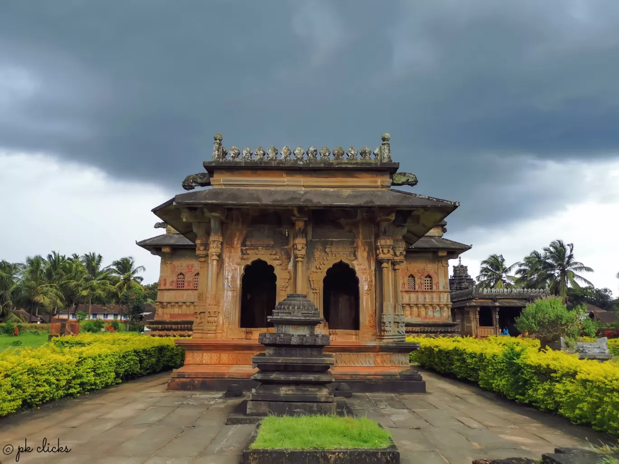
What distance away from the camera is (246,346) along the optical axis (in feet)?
36.1

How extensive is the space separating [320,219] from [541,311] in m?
8.19

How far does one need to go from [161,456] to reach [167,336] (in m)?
16.9

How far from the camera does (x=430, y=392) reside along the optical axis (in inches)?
422

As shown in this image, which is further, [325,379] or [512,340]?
[512,340]

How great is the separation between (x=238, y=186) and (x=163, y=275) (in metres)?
14.0

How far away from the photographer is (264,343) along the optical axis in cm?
743

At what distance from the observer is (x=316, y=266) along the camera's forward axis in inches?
474

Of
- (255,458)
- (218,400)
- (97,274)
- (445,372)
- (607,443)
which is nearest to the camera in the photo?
(255,458)

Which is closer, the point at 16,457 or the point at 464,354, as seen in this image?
the point at 16,457

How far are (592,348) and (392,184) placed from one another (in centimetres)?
743

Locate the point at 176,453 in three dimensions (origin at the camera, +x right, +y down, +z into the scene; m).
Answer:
(-1.80, 3.00, 5.57)

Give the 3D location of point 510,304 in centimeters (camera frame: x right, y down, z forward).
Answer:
(1632, 586, 3341)

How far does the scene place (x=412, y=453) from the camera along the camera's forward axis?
5668 millimetres

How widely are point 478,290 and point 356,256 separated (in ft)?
80.8

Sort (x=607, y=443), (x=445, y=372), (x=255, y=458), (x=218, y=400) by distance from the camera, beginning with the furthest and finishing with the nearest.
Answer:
(x=445, y=372) > (x=218, y=400) > (x=607, y=443) > (x=255, y=458)

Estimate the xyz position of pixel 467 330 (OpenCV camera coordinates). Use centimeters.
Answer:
(1310, 815, 3409)

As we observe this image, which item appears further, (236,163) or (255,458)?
(236,163)

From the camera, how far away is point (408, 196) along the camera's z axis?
11570 mm

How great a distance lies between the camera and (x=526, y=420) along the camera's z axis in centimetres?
770

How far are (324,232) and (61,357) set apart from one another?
7.30 meters

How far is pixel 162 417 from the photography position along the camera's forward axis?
762cm

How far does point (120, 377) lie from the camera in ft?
38.3
